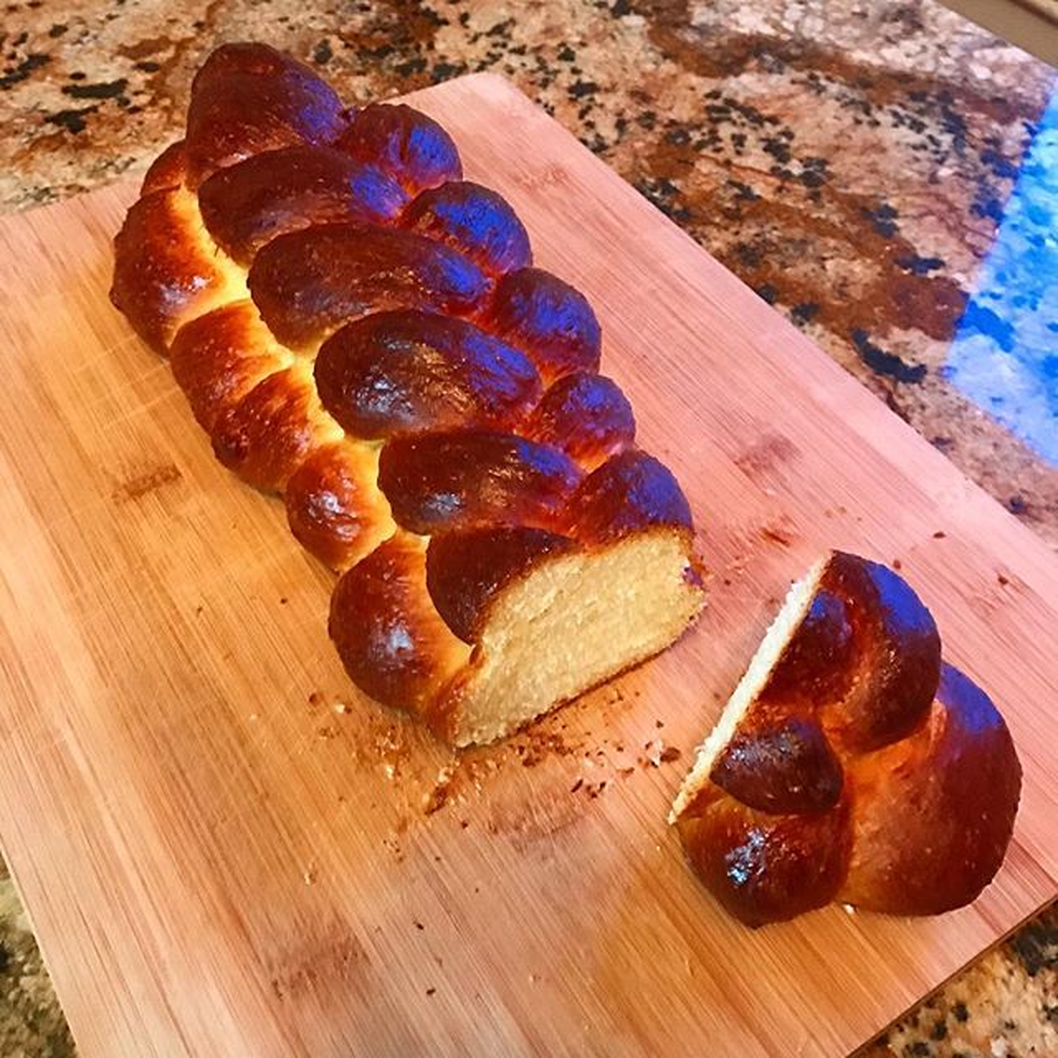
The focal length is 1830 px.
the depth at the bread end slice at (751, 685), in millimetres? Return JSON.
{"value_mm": 535}
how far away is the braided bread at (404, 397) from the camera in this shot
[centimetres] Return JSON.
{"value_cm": 55.7}
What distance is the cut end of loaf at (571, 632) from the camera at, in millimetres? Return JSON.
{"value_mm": 563}
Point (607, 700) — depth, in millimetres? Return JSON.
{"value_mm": 582}
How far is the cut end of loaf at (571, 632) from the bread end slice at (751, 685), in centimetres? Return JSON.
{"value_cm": 6.1}
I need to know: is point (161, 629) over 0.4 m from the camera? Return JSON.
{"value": true}
